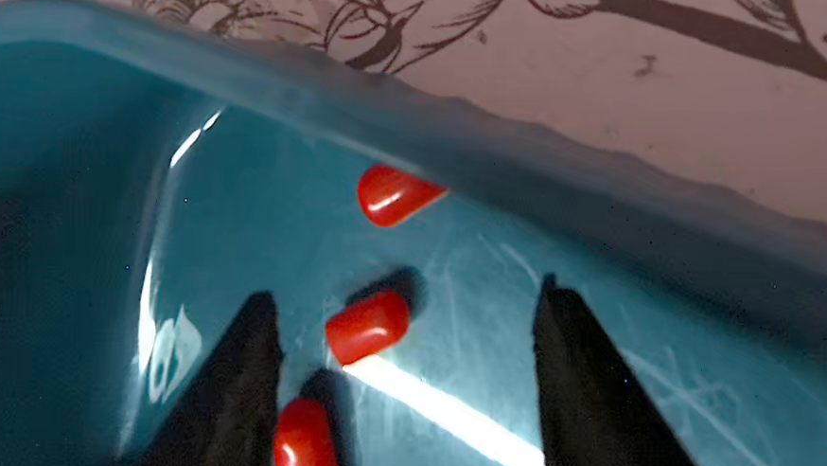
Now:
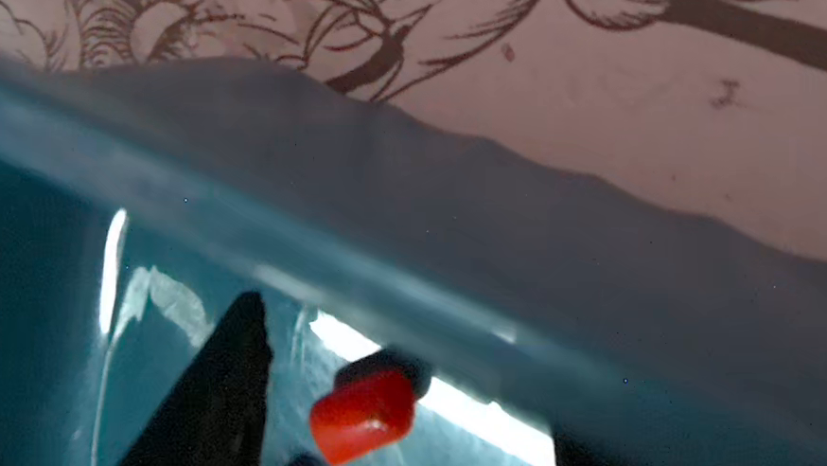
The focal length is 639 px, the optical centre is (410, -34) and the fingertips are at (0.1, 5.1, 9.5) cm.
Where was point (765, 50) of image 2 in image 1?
[674, 31]
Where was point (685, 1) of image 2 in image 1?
out of view
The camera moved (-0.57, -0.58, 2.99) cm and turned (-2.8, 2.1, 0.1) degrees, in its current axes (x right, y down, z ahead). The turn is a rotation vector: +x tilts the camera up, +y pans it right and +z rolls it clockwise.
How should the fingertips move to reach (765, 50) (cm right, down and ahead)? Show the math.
In image 1: (674, 31)
Lens distortion: small
Corrected for the turn = (674, 31) rotated by (2.8, -2.1, -0.1) degrees = (646, -2)
Shift in x = 646 - 765 = -119 px
Pixels from centre = 646 - 410 = 236 px
Depth = (focal length · move right - pixels from centre · move ahead) / shift = (639 · (-0.57) - 236 · 2.99) / (-119) = (-364.23 - 705.64) / (-119) = -1069.87 / (-119) = 9.0 cm
Right of the camera = (x - centre x) · depth / focal length = (765 - 410) · 9.0 / 639 = 5.0 cm
Down from the camera = (y - centre y) · depth / focal length = (50 - (-34)) · 9.0 / 639 = 1.2 cm
From the fingertips = (right, down, depth) - fingertips = (5.0, 1.2, 9.0) - (0.1, 5.1, 9.5) = (4.9, -3.9, -0.5) cm
Between the fingers? no
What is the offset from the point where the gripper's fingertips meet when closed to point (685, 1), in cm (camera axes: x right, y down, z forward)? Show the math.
In image 1: out of view, so can't triangulate
Estimated depth ≈ 9.4 cm
Right of the camera = (x - centre x) · depth / focal length = (685 - 410) · 9.4 / 639 = 4.0 cm
Down from the camera = (y - centre y) · depth / focal length = (1 - (-34)) · 9.4 / 639 = 0.5 cm
From the fingertips = (right, down, depth) - fingertips = (4.0, 0.5, 9.4) - (0.1, 5.1, 9.5) = (3.9, -4.6, -0.1) cm
Between the fingers? no
